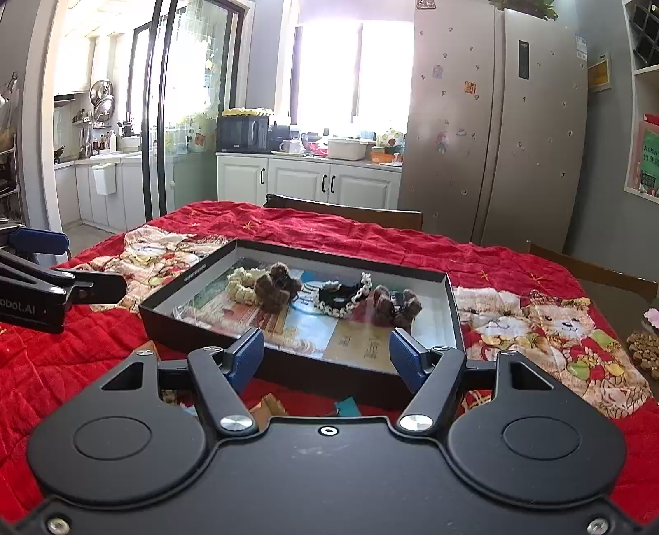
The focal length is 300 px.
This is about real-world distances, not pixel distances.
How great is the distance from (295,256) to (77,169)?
3.71 m

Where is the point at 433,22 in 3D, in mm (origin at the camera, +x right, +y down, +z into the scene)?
(496, -1114, 1060)

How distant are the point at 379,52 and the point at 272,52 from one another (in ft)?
2.79

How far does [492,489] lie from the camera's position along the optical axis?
0.03 metres

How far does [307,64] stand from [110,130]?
2.69 meters

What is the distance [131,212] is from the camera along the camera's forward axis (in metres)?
2.37

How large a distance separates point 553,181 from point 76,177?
4.33 meters

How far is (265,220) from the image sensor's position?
661mm

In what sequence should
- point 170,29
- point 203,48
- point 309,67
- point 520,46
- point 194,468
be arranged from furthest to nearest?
point 309,67
point 203,48
point 170,29
point 520,46
point 194,468

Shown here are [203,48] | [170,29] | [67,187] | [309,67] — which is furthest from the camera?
[67,187]

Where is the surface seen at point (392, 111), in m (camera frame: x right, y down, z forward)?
(0.475, -1.076, 2.025)

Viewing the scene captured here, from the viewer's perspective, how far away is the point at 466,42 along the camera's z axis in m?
1.05

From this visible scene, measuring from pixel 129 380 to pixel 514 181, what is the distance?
1527 mm

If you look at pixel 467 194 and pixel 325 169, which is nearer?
pixel 467 194

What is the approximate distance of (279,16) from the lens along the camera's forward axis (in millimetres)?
1902

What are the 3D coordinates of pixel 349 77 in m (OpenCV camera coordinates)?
(0.170, -1.380, 2.046)

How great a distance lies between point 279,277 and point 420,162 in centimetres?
120.1

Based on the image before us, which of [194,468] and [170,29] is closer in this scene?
[194,468]

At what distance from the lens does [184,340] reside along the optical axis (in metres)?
0.27

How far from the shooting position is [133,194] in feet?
7.45

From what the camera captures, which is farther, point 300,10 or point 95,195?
point 95,195

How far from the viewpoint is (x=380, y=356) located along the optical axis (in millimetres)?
292

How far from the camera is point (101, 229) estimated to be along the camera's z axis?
268.3 cm
